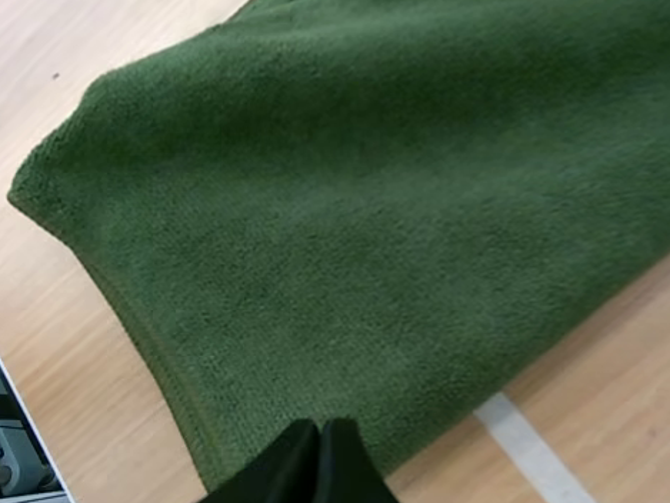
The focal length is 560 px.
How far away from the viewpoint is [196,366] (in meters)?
0.200

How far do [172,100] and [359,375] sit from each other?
0.120 meters

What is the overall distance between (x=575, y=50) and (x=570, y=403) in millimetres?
121

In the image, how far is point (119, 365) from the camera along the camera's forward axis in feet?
0.739

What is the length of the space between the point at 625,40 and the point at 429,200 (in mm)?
87

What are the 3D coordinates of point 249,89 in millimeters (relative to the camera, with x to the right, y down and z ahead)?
(-30, -58, 206)

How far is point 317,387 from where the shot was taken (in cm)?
18.3

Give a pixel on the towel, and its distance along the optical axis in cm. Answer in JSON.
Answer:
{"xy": [437, 216], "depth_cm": 19.0}

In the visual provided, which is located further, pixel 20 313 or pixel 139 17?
pixel 139 17

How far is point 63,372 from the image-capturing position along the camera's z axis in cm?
23.2

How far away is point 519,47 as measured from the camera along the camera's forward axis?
0.194 meters

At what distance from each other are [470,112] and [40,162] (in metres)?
0.163

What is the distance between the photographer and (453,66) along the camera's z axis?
0.198 m

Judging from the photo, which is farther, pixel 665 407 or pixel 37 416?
pixel 37 416

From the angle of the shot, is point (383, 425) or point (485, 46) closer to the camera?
point (383, 425)

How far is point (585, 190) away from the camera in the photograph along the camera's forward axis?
6.99 inches

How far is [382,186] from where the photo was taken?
0.660ft

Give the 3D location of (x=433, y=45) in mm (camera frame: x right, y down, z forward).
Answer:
(35, -73, 199)
